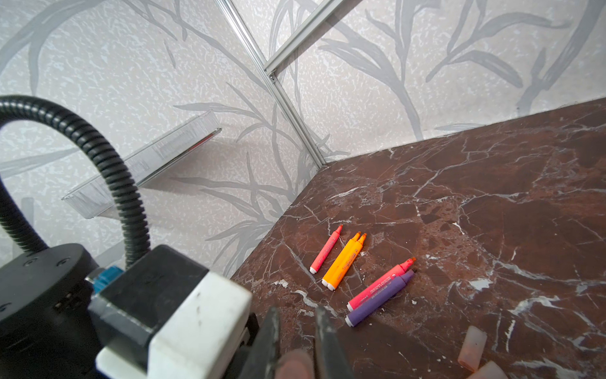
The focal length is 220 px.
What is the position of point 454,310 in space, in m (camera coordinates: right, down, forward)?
(0.178, 0.134, 0.264)

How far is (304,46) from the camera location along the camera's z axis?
26.18 inches

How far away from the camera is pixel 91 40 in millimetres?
510

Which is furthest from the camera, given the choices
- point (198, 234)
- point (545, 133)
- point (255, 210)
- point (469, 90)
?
point (255, 210)

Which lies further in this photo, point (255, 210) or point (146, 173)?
point (255, 210)

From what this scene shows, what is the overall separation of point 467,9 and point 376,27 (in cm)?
17.3

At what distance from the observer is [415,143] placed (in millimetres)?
598

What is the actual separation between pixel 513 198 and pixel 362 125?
1.489 ft

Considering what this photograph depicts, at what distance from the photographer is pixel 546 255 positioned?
25.8 centimetres

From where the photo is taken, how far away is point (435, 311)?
274 mm

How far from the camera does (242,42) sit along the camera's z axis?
75.1 centimetres

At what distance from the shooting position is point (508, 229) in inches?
11.85

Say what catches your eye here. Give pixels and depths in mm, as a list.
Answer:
- purple pen [379, 299]: 313 mm
- cap [294, 367]: 64 mm

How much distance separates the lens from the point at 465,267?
0.966 feet

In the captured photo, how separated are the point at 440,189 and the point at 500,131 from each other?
0.170 metres

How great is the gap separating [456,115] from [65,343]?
2.320ft

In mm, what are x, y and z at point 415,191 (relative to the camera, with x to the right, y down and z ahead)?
(229, 3, 460)

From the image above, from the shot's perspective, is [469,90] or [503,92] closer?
[503,92]
